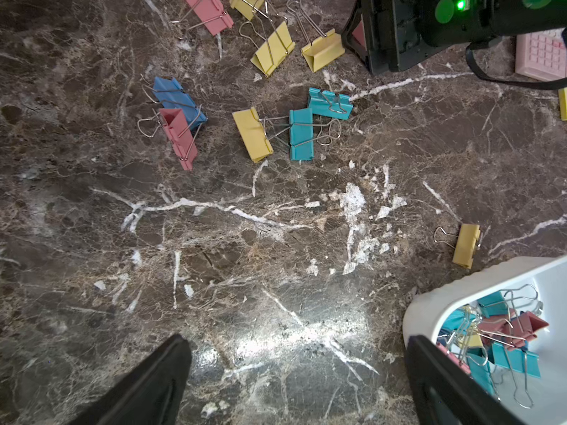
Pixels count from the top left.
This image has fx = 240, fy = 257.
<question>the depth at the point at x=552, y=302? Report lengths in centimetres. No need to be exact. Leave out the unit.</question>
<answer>31</answer>
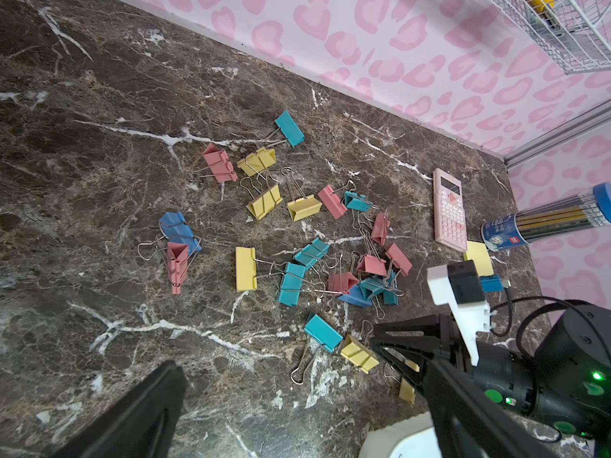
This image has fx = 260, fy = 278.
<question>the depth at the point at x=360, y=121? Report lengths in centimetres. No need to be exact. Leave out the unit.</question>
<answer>53</answer>
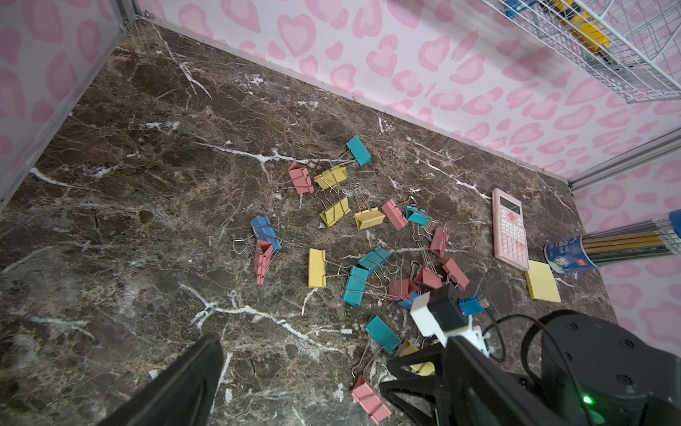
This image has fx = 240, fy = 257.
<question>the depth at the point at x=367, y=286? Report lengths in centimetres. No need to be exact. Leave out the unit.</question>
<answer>38</answer>
